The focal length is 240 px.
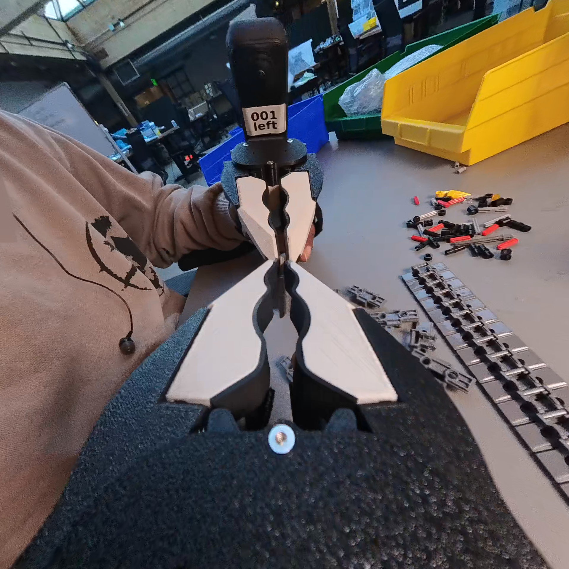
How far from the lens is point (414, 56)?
0.529 m

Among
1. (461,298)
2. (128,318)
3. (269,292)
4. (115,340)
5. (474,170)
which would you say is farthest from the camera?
(474,170)

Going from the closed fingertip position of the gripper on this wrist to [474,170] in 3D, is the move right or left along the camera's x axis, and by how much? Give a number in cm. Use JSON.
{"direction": "right", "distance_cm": 24.6}

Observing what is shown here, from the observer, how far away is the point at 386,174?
15.43 inches

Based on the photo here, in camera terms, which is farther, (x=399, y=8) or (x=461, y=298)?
(x=399, y=8)

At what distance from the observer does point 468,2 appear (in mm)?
3424

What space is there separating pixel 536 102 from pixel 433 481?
0.430 metres

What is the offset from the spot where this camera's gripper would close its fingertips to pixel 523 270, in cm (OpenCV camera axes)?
(19.2, 0.3, 3.9)

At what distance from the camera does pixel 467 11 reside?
346.3cm

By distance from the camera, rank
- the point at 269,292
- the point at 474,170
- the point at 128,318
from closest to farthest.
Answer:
the point at 269,292 → the point at 128,318 → the point at 474,170

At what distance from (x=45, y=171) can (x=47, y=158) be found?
1.6 cm

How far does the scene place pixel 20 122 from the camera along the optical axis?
0.274 m

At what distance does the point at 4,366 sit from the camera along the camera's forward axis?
0.162m

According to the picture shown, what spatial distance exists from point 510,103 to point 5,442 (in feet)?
1.787

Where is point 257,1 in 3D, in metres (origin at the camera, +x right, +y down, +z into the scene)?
(-0.539, -5.738, 4.847)

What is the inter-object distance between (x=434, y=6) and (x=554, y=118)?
157.97 inches

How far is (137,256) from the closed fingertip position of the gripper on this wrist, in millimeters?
269

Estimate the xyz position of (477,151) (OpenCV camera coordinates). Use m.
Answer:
(0.245, -0.169, 0.303)

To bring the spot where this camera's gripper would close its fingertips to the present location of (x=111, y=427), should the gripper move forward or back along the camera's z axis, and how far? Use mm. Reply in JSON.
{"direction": "back", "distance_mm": 96}

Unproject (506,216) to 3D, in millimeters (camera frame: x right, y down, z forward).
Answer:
(212, -65, 228)

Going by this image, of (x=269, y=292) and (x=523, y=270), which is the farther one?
(x=523, y=270)

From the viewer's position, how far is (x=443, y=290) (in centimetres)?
19.9

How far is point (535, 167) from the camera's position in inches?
10.67

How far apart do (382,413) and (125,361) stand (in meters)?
0.250

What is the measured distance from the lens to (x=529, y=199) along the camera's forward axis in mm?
242

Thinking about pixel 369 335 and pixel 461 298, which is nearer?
pixel 369 335

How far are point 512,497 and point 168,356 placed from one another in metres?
0.170
